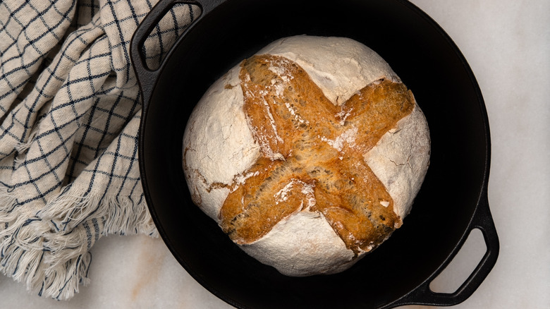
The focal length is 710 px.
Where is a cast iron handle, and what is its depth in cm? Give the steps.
Position in the image: (473, 278)
Opposite edges: (426, 305), (494, 226)
Apparent size = √((494 − 426)² + (305 − 226)²) = 104 px
Real size ≈ 8.3 cm
Depth = focal length × real size / apparent size = 710 × 8.3 / 104 = 56.7 cm
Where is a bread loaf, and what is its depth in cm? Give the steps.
Position in the image: (307, 154)
Opposite edges: (193, 197), (422, 112)
Apparent size = √((422 − 193)² + (197 − 112)²) = 244 px
Real size ≈ 19.2 cm
Depth = focal length × real size / apparent size = 710 × 19.2 / 244 = 55.9 cm
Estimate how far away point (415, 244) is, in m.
0.629
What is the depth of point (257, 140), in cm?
54.9
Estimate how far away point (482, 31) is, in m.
0.658
